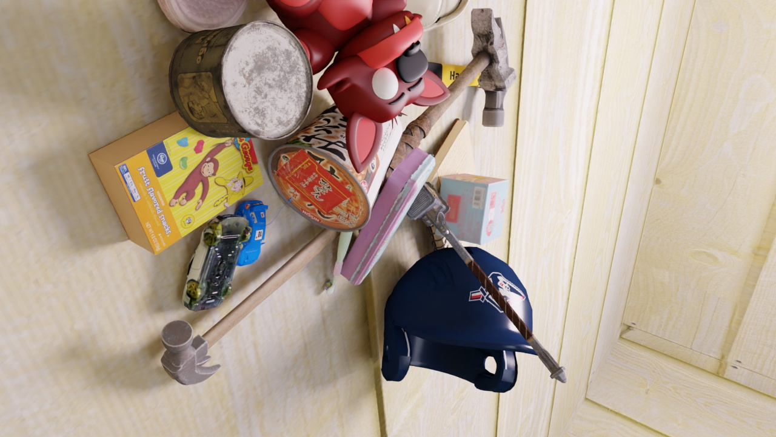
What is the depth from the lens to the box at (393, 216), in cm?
69.5
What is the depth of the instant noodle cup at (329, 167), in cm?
61.7
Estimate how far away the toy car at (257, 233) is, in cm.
58.1
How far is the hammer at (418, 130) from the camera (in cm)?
74.3
